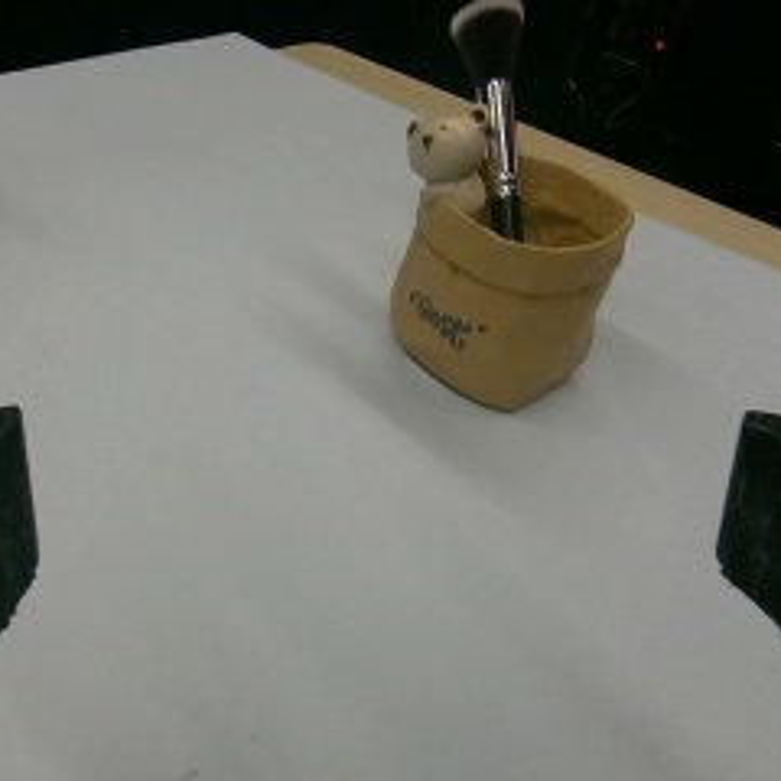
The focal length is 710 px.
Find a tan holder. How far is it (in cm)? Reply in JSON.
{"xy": [496, 297], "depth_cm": 25.2}
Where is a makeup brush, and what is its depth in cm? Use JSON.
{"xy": [489, 56], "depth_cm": 27.2}
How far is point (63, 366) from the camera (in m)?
0.298
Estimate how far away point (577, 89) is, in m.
1.747
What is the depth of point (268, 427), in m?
0.275
